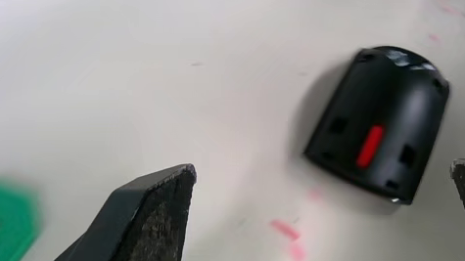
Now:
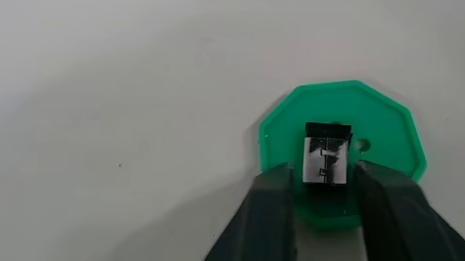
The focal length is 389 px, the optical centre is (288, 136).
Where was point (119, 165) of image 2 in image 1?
out of view
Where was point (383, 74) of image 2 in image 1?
[14, 176]
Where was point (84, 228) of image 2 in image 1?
out of view
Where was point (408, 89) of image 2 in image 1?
[32, 183]
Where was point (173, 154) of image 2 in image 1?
out of view
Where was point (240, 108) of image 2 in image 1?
out of view
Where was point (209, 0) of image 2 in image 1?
out of view
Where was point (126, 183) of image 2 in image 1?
out of view
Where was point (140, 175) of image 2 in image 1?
out of view
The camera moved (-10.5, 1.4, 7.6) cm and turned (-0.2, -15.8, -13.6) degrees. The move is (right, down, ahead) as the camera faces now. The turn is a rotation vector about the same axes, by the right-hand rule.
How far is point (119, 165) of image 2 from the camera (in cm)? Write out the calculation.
Same point in image 1: out of view, so can't triangulate
Depth: about 11.1 cm
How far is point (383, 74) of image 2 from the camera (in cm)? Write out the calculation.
Same point in image 1: (14, 176)
Lens distortion: small
Corrected for the turn = (14, 176) rotated by (0.2, 15.8, 13.6) degrees = (149, 124)
Disparity in x = 149 - 383 = -234 px
Pixels from centre = 149 - 288 = -139 px
Depth = (focal length * move right - pixels from centre * move ahead) / disparity = (389 * (-10.5) - (-139) * 7.6) / (-234) = (-4084.5 - (-1056.4)) / (-234) = -3028.1 / (-234) = 12.9 cm
